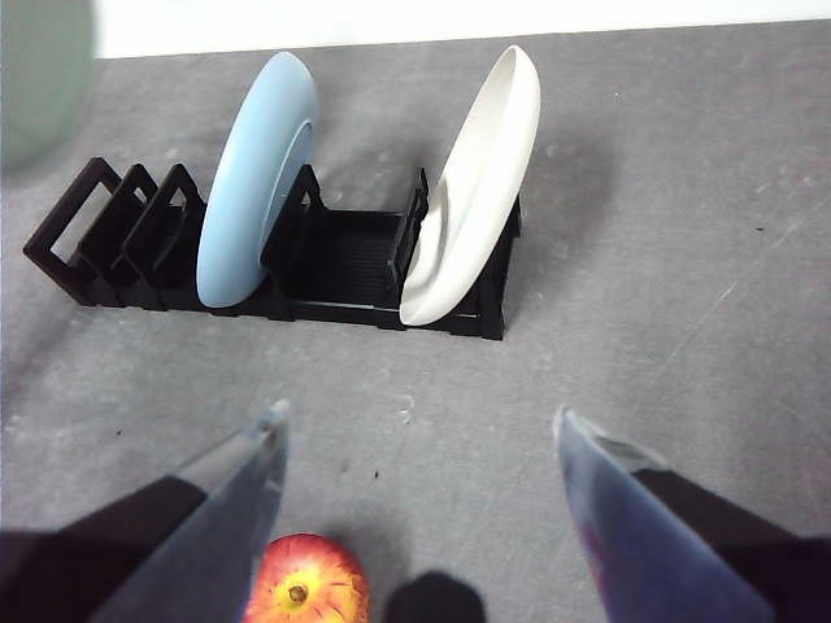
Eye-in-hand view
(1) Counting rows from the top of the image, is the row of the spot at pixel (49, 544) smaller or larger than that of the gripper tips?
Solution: larger
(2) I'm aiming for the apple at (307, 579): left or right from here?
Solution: left
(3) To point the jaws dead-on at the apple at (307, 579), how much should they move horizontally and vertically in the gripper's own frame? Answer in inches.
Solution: 2.5 left and 6.9 down
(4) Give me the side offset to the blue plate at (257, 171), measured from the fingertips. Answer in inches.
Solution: 4.1 left
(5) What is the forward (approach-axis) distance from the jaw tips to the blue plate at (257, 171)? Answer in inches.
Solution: 10.1
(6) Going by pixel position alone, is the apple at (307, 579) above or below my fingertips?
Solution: below
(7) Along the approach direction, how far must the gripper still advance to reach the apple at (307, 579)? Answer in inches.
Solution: 4.9
